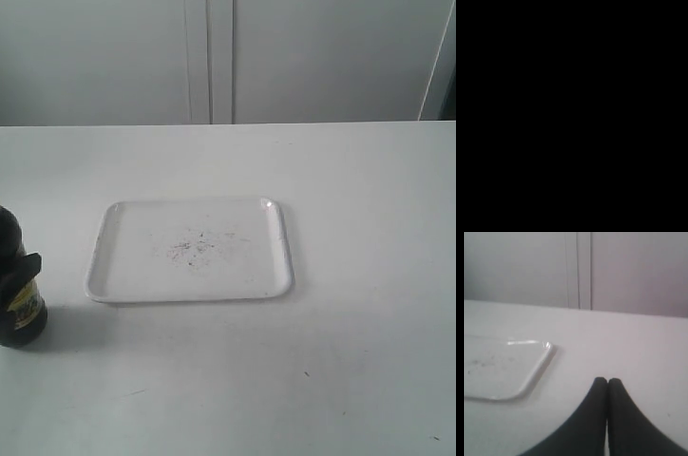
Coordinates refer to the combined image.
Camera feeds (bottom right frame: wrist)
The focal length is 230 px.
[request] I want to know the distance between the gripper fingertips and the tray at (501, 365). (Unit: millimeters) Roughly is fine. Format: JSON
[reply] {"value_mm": 407}
